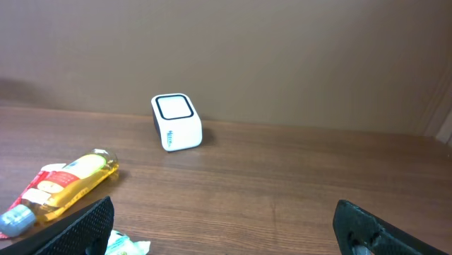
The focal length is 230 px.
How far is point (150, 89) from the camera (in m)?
0.611
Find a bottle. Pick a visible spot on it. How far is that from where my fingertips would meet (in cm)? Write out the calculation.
Where the fingertips would meet: pixel (223, 211), depth ~ 9.5 cm
Bottle: pixel (55, 192), depth ~ 30.5 cm
Forward = object depth - fingertip depth = 30.5 - 9.5 = 21.0 cm
Right of the fingertips ~ -22.6 cm
Down from the fingertips ~ 5.3 cm
Total distance = sqrt(forward**2 + right**2 + down**2) = sqrt(21.0**2 + (-22.6)**2 + 5.3**2) = 31.3 cm
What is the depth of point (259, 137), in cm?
55.7
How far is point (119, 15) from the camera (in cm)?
53.4
